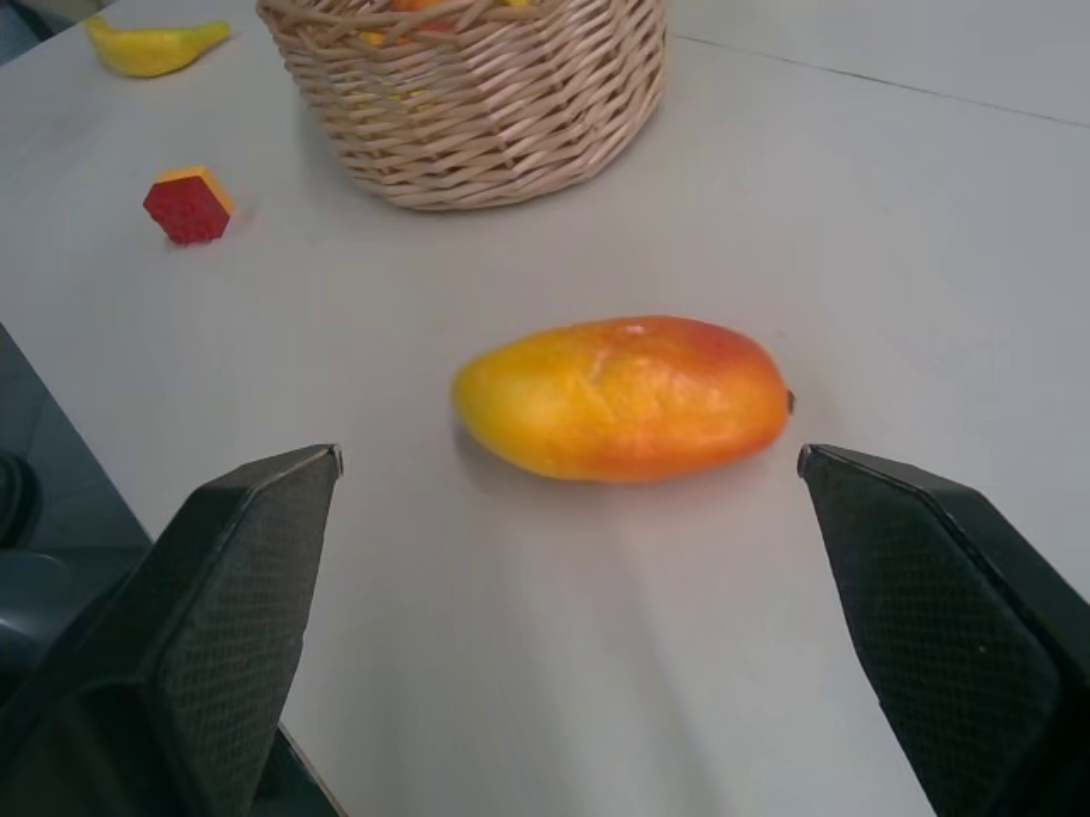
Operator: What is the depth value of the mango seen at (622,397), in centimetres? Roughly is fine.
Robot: 20 cm from the camera.
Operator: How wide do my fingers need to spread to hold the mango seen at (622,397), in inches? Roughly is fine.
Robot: Around 2 in, I'd say.
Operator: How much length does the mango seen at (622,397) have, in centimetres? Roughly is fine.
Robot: Roughly 10 cm at its longest.
